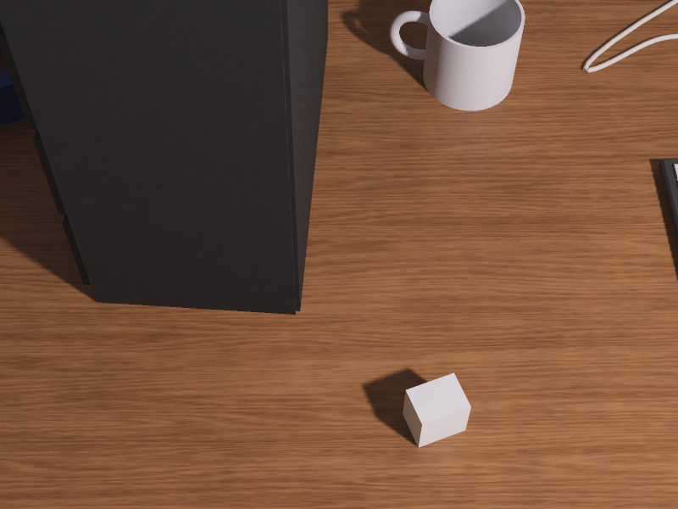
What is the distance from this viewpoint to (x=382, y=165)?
101.7cm

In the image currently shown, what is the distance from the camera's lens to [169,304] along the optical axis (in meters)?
0.93

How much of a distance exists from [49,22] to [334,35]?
48.6cm

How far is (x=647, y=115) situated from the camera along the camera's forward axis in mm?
1053

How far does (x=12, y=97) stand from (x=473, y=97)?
1.407ft

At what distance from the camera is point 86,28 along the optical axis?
26.04 inches

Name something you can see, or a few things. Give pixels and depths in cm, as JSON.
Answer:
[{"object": "mug", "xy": [463, 64], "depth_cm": 100.5}]

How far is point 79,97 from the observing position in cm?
71.5

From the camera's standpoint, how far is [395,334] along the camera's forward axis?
0.92 m

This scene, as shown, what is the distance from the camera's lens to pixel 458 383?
847 millimetres

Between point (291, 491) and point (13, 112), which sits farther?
point (13, 112)

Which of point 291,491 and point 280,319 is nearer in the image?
point 291,491

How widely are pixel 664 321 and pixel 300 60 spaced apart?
1.284 feet

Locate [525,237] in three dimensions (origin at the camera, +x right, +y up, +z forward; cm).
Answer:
(16.4, 1.5, 97.4)

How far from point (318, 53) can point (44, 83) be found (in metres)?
0.32

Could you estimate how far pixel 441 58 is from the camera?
101.4 cm

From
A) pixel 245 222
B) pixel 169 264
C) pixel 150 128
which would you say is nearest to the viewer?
pixel 150 128

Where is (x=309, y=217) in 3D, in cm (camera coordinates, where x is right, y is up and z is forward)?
(-2.6, 3.3, 98.4)
